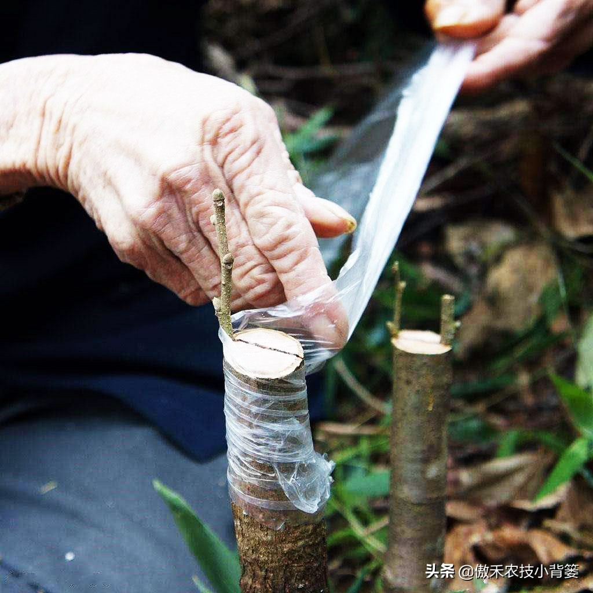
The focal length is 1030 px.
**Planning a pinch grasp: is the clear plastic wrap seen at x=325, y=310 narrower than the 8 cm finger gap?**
yep

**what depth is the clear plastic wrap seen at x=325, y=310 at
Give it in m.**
0.358 m

